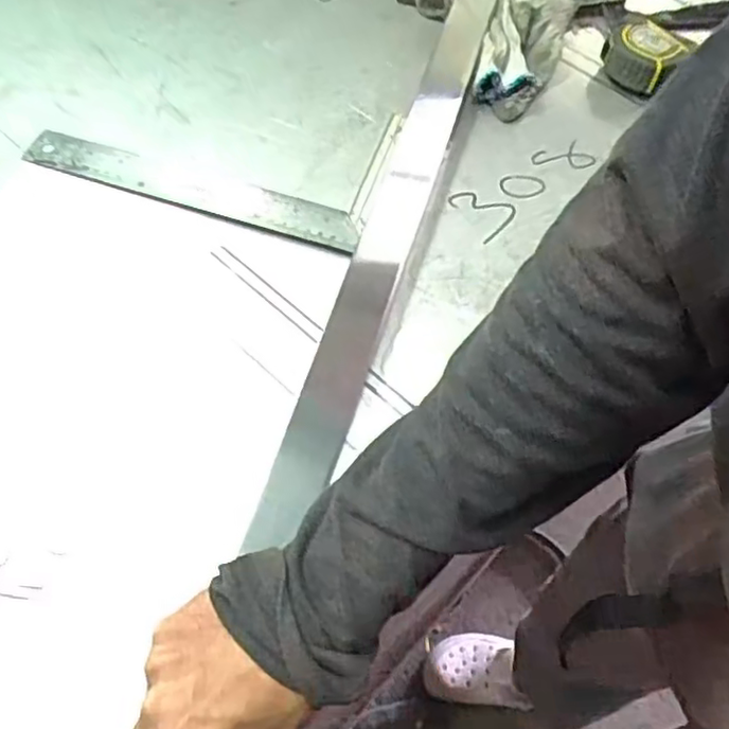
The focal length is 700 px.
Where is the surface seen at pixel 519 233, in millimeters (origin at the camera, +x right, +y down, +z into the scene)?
(123, -104, 554)

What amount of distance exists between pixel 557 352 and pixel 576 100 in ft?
1.38

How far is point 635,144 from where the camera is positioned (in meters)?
0.29

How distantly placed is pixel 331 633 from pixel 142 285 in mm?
355

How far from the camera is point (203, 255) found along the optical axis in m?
0.55

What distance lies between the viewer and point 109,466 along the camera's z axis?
60.3 cm

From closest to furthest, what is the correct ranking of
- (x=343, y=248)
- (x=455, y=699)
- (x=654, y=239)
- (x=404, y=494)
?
(x=654, y=239), (x=404, y=494), (x=343, y=248), (x=455, y=699)

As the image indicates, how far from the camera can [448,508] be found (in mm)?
324

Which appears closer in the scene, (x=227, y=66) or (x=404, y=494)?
(x=404, y=494)

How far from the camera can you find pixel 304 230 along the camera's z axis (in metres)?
0.54

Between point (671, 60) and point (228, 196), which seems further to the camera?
point (671, 60)

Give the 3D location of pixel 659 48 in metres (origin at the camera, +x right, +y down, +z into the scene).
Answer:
(0.259, -0.278, 0.615)

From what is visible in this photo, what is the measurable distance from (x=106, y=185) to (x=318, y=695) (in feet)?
1.36

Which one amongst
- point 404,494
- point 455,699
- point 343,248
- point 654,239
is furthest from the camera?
point 455,699

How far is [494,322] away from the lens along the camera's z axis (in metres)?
0.33

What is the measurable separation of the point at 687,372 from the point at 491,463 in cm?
9.4

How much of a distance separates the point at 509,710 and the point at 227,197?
946mm

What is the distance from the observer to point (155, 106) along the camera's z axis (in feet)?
1.99

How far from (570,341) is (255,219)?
316mm

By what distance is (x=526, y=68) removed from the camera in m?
0.61

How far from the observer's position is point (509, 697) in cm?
107.7

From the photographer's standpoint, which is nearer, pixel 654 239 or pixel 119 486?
pixel 654 239

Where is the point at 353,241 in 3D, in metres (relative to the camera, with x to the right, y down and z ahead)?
(-0.009, -0.095, 0.536)
